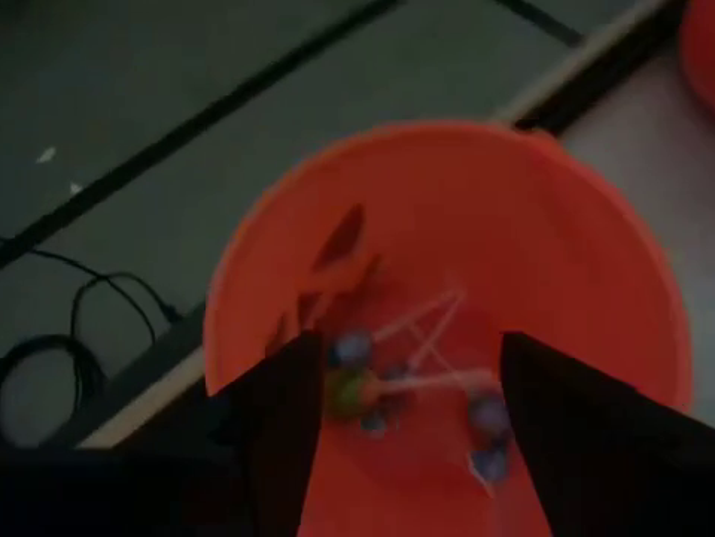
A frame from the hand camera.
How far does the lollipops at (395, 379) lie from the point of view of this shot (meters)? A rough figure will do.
0.24
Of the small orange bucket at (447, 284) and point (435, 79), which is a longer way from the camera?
point (435, 79)
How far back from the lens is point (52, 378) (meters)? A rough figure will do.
1.18
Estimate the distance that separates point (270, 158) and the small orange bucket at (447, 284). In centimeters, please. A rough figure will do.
124
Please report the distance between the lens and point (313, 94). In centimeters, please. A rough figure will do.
149
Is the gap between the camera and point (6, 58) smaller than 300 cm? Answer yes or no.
Yes
